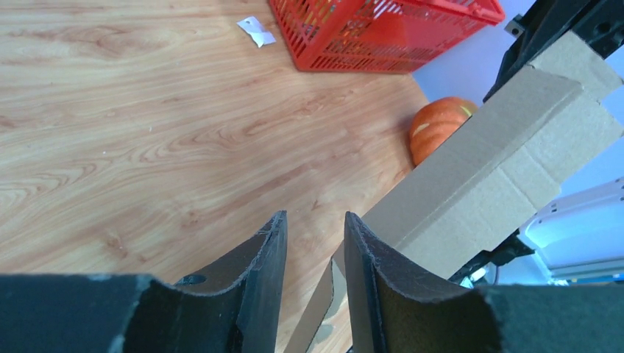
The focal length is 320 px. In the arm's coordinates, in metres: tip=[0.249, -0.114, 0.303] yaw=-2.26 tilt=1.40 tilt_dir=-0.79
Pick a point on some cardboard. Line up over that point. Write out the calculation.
Cardboard: at (492, 176)
Going straight down, the gripper lands at: (193, 293)
Error right in the image ≈ 0.080 m
Error up in the image ≈ 0.023 m
Image right, in the arm's axes = (cos(yaw), sin(yaw)) = (cos(-2.26), sin(-2.26)) = (-0.636, -0.772)
Image up, in the arm's axes = (-sin(yaw), cos(yaw)) = (0.772, -0.636)
Move = error right × image right + error up × image up = 0.080 × (-0.636, -0.772) + 0.023 × (0.772, -0.636) = (-0.033, -0.076) m
New position = tip + move = (0.249, -0.114) + (-0.033, -0.076) = (0.216, -0.190) m
Distance to move = √((-0.033)² + (-0.076)²) = 0.083 m
Lined up before the move (within 0.02 m)? 0.083 ≥ 0.02, so no
